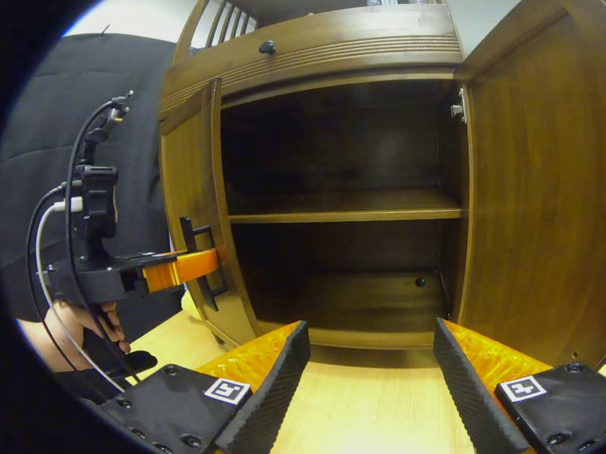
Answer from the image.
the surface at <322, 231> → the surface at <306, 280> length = 16.5 cm.
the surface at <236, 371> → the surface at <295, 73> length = 37.7 cm.
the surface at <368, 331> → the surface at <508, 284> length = 33.8 cm.
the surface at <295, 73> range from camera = 30.4 cm.
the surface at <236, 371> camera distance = 9.7 cm.
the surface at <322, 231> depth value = 72.7 cm.
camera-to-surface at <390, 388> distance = 39.3 cm.
